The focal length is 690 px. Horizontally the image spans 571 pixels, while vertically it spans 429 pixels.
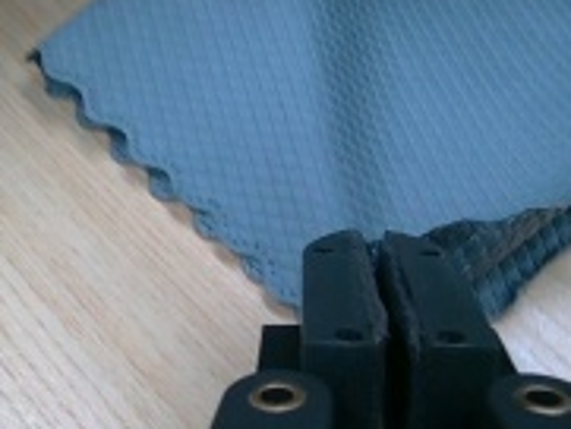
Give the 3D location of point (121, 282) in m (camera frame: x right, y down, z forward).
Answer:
(-0.030, 0.013, 0.127)

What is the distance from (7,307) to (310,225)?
0.06m

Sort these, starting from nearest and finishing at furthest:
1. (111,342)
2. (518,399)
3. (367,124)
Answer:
(518,399) < (111,342) < (367,124)

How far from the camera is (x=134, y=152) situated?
0.14m

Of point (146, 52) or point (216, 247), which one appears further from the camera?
point (146, 52)

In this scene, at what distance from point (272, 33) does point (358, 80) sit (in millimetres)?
23

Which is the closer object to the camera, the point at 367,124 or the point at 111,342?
the point at 111,342

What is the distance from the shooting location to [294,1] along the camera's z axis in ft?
0.53

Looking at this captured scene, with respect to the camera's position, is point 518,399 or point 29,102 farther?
point 29,102

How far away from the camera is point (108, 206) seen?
0.451ft

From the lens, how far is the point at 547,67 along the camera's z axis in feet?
0.49

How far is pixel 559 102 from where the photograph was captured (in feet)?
0.47

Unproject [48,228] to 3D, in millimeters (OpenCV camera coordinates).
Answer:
(-46, 3, 136)

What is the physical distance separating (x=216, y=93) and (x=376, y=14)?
43 millimetres

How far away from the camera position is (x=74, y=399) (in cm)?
11.4

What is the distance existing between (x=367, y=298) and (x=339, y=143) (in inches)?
2.17

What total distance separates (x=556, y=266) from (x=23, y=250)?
3.91 inches

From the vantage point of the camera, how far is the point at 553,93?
0.477ft

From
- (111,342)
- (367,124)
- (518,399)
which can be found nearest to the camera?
(518,399)

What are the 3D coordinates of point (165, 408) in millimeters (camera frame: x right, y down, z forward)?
(-20, 32, 111)

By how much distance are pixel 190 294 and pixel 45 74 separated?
67mm

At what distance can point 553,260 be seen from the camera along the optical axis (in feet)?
0.39

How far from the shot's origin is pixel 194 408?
111mm
